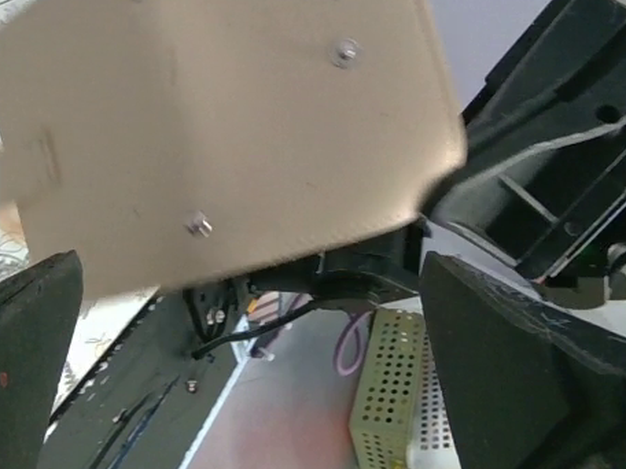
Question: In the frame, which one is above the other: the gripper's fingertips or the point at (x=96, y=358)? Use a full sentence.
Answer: The gripper's fingertips appear above the point at (x=96, y=358) in the frame.

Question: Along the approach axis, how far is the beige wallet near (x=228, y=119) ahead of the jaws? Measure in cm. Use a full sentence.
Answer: Measured along the approach axis, the fingertips are short of the beige wallet near (x=228, y=119) by 4.4 centimetres.

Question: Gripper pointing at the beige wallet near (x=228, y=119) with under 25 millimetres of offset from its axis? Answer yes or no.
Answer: Yes.

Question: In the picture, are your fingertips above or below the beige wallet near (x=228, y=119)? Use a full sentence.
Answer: In the picture, the fingertips are below the beige wallet near (x=228, y=119).

